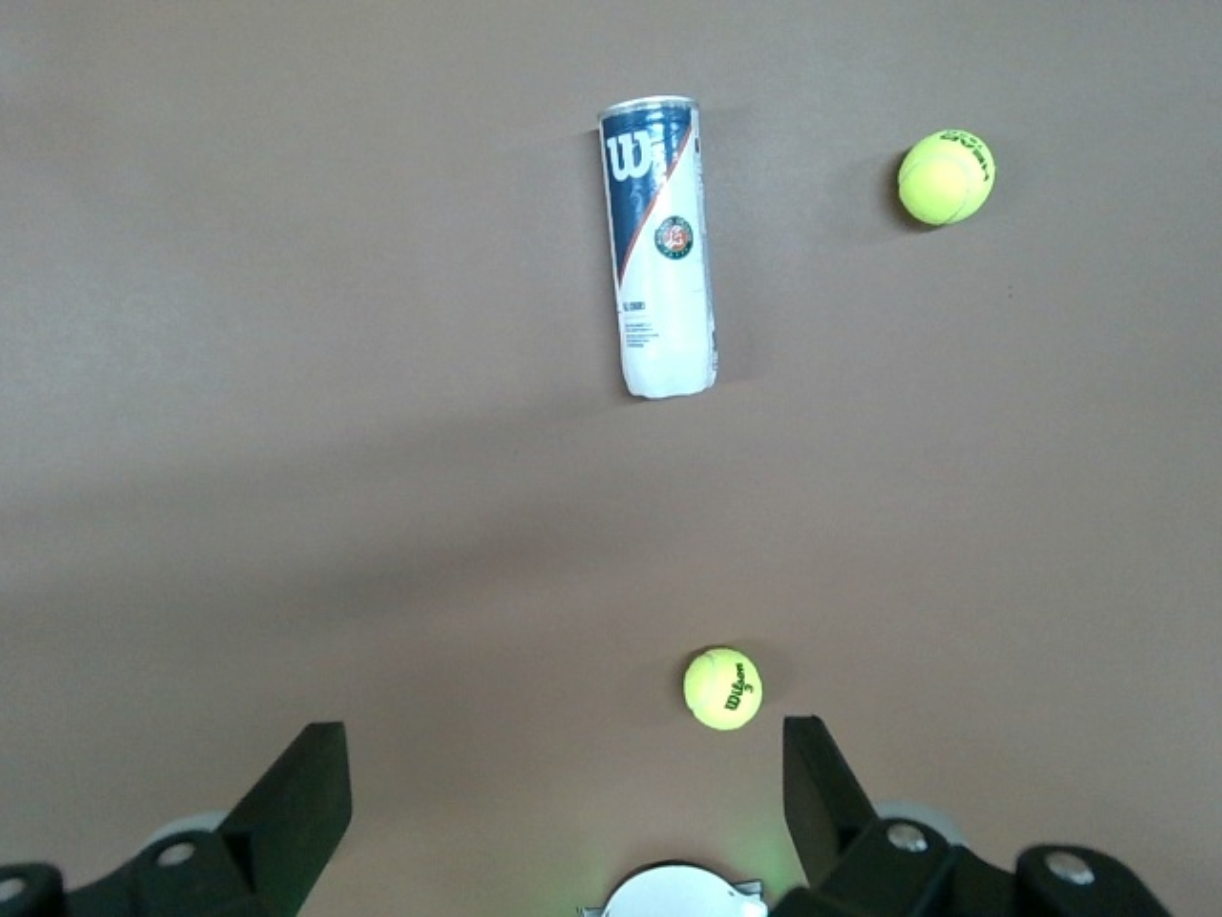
Q1. Is the breadth of the ball smaller than 20 cm? Answer yes or no.
A1. yes

Q2. Guess how far the ball is from the lens. A rough figure will do.
A2. 53 cm

Q3. Give me the range from the camera to the can. A rough figure will do.
A3. 53 cm

